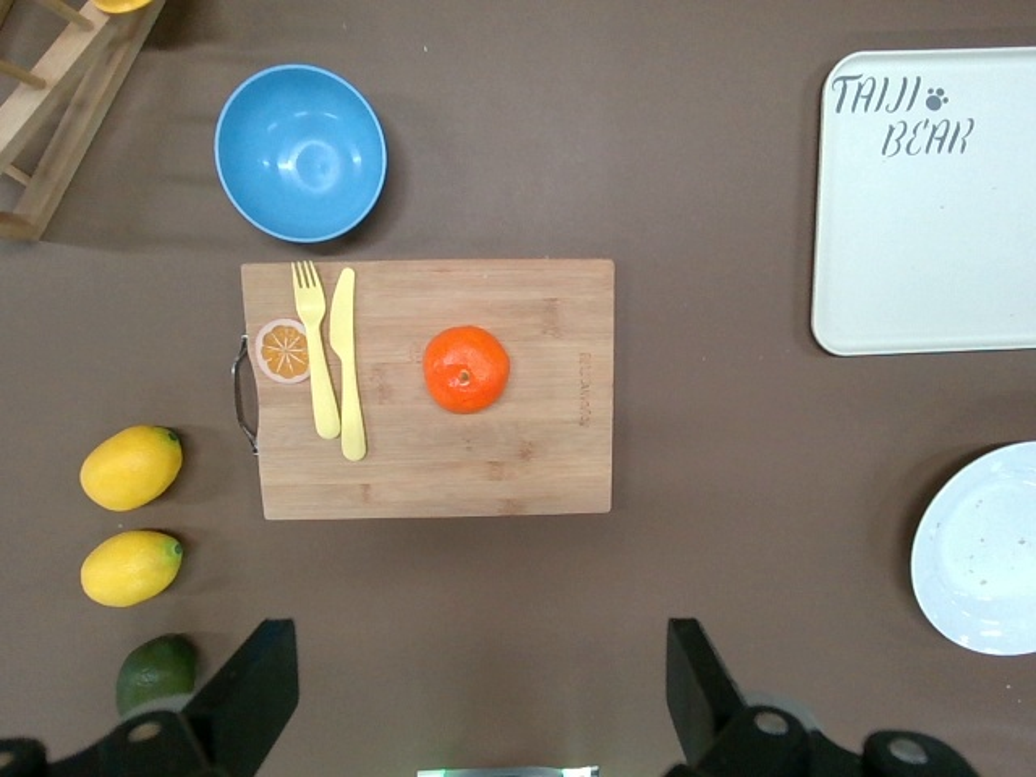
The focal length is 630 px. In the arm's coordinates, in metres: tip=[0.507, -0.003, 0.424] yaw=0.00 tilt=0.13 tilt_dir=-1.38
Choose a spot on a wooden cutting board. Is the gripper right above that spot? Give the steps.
Wooden cutting board: pixel (530, 454)
Where the gripper would land: (499, 375)
Error right in the picture: about 0.025 m
Error up in the picture: about -0.083 m
Picture right, in the arm's axes = (cos(yaw), sin(yaw)) = (cos(0.00), sin(0.00)) = (1.000, 0.000)
Picture up, in the arm's axes = (-sin(yaw), cos(yaw)) = (0.000, 1.000)
Move = error right * picture right + error up * picture up = 0.025 * (1.000, 0.000) + (-0.083) * (0.000, 1.000) = (0.025, -0.083) m
Goal = tip + move = (0.507, -0.003) + (0.025, -0.083) = (0.532, -0.086) m
Distance to move = sqrt(0.025^2 + (-0.083)^2) = 0.087 m
Lined up (within 0.02 m)? 0.087 >= 0.02, so no
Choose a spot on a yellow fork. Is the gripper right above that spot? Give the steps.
Yellow fork: pixel (311, 303)
Where the gripper would land: (499, 375)
Error right in the picture: about -0.165 m
Error up in the picture: about 0.061 m
Picture right, in the arm's axes = (cos(yaw), sin(yaw)) = (cos(0.00), sin(0.00)) = (1.000, 0.000)
Picture up, in the arm's axes = (-sin(yaw), cos(yaw)) = (0.000, 1.000)
Move = error right * picture right + error up * picture up = -0.165 * (1.000, 0.000) + 0.061 * (0.000, 1.000) = (-0.165, 0.061) m
Goal = tip + move = (0.507, -0.003) + (-0.165, 0.061) = (0.342, 0.058) m
Distance to move = sqrt((-0.165)^2 + 0.061^2) = 0.176 m
Lined up (within 0.02 m)? 0.176 >= 0.02, so no
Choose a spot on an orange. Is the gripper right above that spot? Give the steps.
Orange: pixel (465, 360)
Where the gripper would land: (499, 375)
Error right in the picture: about -0.028 m
Error up in the picture: about 0.015 m
Picture right, in the arm's axes = (cos(yaw), sin(yaw)) = (cos(0.00), sin(0.00)) = (1.000, 0.000)
Picture up, in the arm's axes = (-sin(yaw), cos(yaw)) = (0.000, 1.000)
Move = error right * picture right + error up * picture up = -0.028 * (1.000, 0.000) + 0.015 * (0.000, 1.000) = (-0.028, 0.015) m
Goal = tip + move = (0.507, -0.003) + (-0.028, 0.015) = (0.479, 0.012) m
Distance to move = sqrt((-0.028)^2 + 0.015^2) = 0.032 m
Lined up (within 0.02 m)? 0.032 >= 0.02, so no
